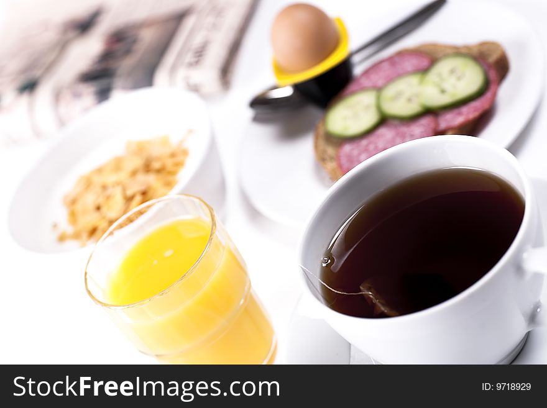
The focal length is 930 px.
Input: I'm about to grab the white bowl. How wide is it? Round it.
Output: Roughly 15 cm
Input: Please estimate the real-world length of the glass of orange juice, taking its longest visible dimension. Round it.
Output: Roughly 10 cm
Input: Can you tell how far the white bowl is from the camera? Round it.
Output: Roughly 64 cm
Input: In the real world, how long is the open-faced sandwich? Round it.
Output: Roughly 13 cm
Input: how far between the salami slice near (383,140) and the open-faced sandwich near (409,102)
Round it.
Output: Roughly 3 cm
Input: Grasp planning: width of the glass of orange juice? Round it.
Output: Roughly 7 cm
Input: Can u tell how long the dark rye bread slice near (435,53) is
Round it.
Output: Roughly 13 cm
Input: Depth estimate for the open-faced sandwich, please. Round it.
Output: Roughly 55 cm
